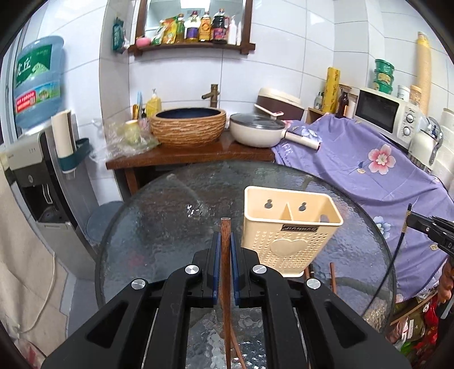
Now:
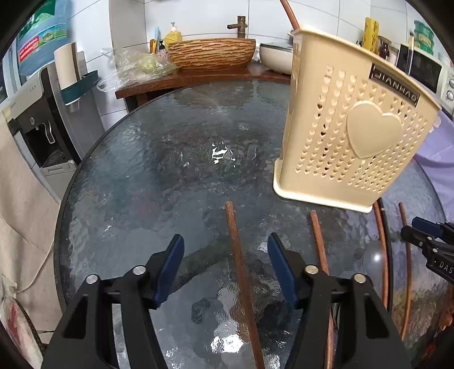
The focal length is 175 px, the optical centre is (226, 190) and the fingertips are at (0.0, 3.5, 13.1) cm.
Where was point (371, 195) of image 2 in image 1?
[298, 269]
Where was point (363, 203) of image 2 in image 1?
[294, 272]
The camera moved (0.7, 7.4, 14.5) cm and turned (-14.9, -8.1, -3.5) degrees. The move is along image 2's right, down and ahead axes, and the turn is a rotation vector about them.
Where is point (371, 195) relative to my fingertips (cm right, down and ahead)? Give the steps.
In image 1: (298, 269)
Lens distortion: too large to triangulate
Estimated depth ≈ 14.3 cm
Right of the camera ≈ 16.0 cm
Down from the camera ≈ 0.5 cm
From the fingertips = (right, down, depth) - fingertips = (16.0, 0.5, 14.3) - (0.0, 3.5, 13.1) = (16.0, -3.0, 1.2) cm
If I closed now, would that point be between the fingertips? no
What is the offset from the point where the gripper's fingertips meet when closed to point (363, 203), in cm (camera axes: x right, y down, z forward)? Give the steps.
In image 1: (294, 272)
Lens distortion: too large to triangulate
Estimated depth ≈ 15.6 cm
Right of the camera ≈ 15.8 cm
Down from the camera ≈ 1.5 cm
From the fingertips = (right, down, depth) - fingertips = (15.8, 1.5, 15.6) - (0.0, 3.5, 13.1) = (15.8, -2.0, 2.5) cm
If I closed now, would that point be between the fingertips? no
